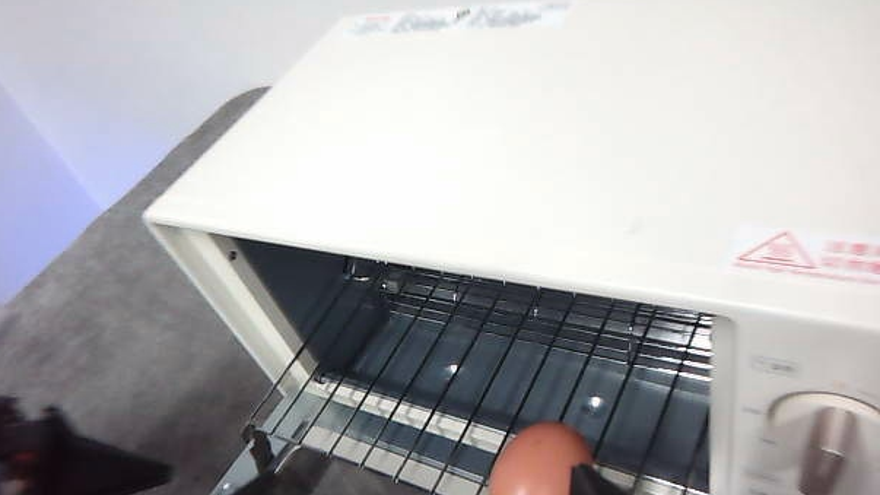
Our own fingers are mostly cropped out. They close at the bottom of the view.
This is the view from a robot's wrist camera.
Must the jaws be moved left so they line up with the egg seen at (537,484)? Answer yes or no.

No

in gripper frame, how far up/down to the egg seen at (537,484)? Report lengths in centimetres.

Down 9.4 centimetres

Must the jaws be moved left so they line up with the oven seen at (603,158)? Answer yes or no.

No

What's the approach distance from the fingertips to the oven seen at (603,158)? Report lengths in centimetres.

Approx. 16.9 centimetres

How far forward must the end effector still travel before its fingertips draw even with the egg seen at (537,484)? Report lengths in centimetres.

Approx. 13.9 centimetres

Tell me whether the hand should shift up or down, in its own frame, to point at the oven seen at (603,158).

Up

